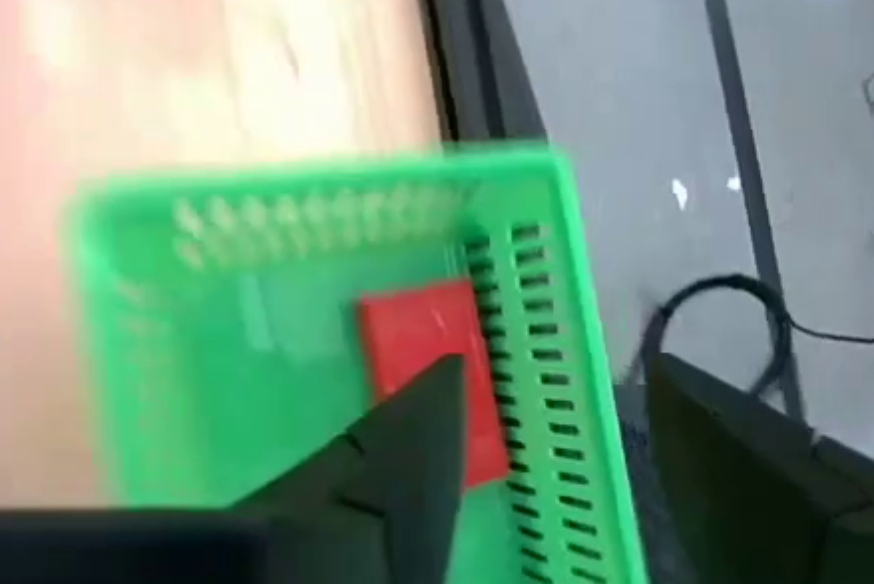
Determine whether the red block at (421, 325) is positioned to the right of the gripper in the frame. no
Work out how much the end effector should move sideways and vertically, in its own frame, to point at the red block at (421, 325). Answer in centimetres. It's 3.1 centimetres to the left and 2.4 centimetres down in the gripper's frame.
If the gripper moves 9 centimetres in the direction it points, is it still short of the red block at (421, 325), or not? no
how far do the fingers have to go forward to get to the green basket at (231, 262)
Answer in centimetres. 6.2 centimetres from the fingertips.
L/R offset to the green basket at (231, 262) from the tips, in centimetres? Approximately 7.9 centimetres to the left.
